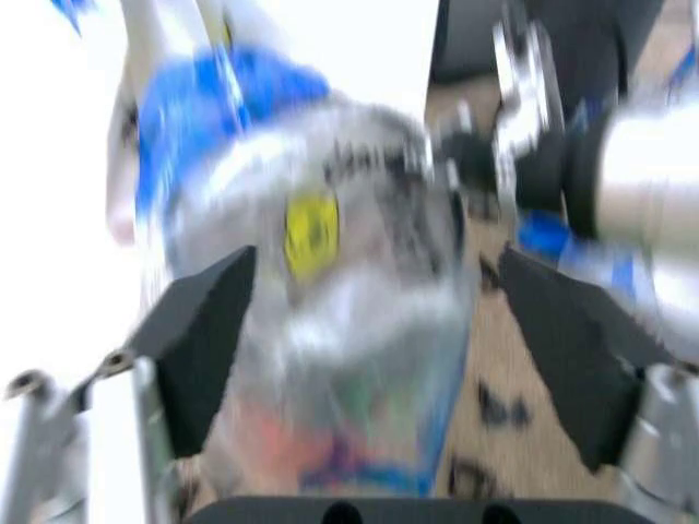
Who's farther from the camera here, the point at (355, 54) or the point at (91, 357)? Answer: the point at (355, 54)
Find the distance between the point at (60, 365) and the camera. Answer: 47.4 cm
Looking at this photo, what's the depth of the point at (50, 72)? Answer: 33.9 cm
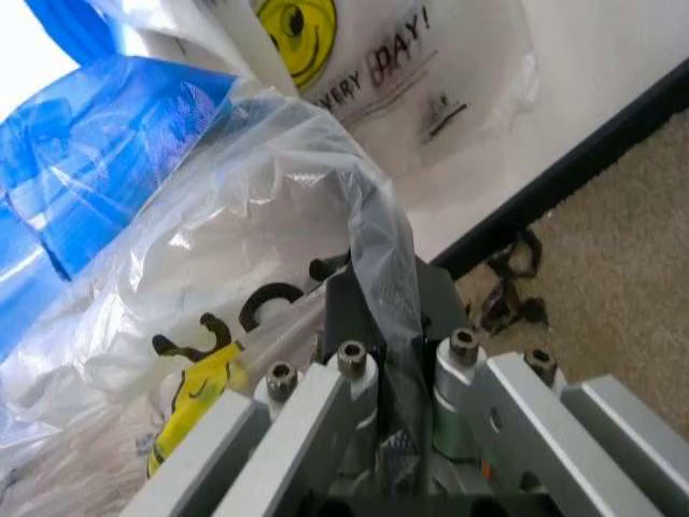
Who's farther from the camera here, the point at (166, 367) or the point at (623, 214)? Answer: the point at (623, 214)
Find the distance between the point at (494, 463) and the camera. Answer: 8.0 cm
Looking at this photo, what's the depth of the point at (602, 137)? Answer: 40.5 cm
